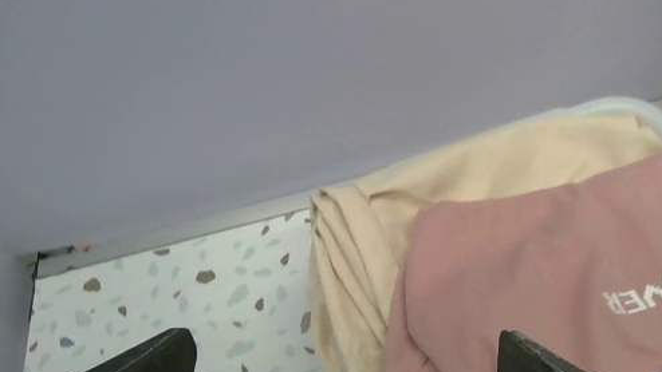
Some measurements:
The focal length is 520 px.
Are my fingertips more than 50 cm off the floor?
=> No
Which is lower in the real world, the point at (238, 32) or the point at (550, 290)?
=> It's the point at (550, 290).
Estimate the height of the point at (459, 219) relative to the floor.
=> It's 14.1 cm up.
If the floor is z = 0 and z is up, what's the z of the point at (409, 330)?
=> Its height is 15.3 cm.
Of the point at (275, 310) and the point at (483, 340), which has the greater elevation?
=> The point at (483, 340) is higher.
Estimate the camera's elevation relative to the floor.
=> It's 40.7 cm up.
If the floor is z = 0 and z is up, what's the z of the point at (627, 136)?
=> Its height is 11.3 cm.
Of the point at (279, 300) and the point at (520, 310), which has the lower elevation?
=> The point at (279, 300) is lower.
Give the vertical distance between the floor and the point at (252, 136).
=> Its height is 7.1 cm.
